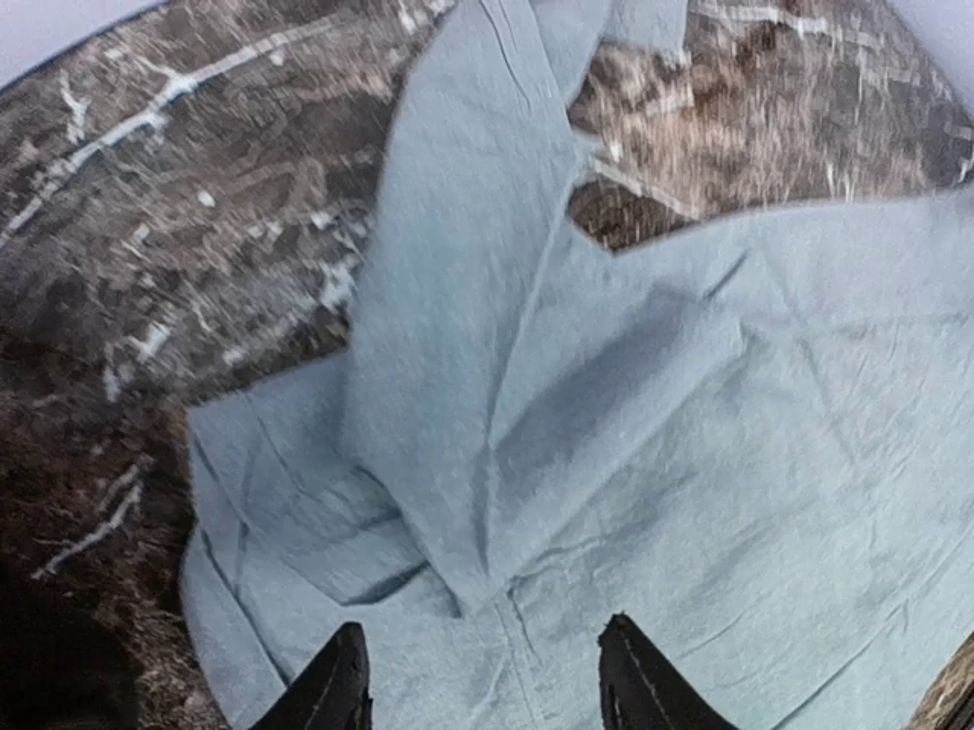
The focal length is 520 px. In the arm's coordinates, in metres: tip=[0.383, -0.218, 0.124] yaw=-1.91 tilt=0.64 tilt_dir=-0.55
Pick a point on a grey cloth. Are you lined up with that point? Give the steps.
Grey cloth: pixel (705, 432)
Where the gripper would land if lowered straight down: (448, 569)
Offset right in the image ≈ 0.125 m
Offset up in the image ≈ 0.049 m
Image right, in the arm's axes = (cos(yaw), sin(yaw)) = (cos(-1.91), sin(-1.91)) = (-0.333, -0.943)
Image up, in the arm's axes = (-sin(yaw), cos(yaw)) = (0.943, -0.333)
Move = offset right × image right + offset up × image up = 0.125 × (-0.333, -0.943) + 0.049 × (0.943, -0.333) = (0.005, -0.134) m
New position = tip + move = (0.383, -0.218) + (0.005, -0.134) = (0.388, -0.352) m
Length of the move = √(0.005² + (-0.134)²) = 0.134 m
Lined up (within 0.02 m)? 0.134 ≥ 0.02, so no
